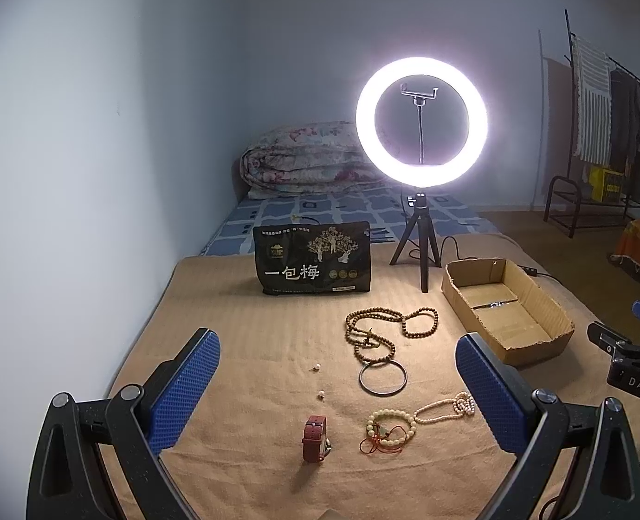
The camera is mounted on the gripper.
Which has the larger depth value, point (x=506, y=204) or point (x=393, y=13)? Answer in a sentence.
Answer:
Out of point (x=506, y=204) and point (x=393, y=13), the one further from the camera is point (x=506, y=204).
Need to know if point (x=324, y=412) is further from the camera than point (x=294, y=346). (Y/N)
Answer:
N.
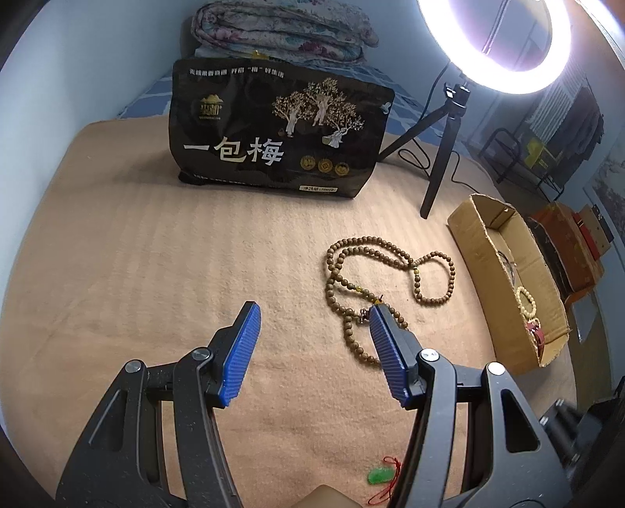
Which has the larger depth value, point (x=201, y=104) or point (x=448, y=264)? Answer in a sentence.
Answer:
Out of point (x=201, y=104) and point (x=448, y=264), the one further from the camera is point (x=448, y=264).
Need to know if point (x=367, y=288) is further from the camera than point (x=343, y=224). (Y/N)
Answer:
N.
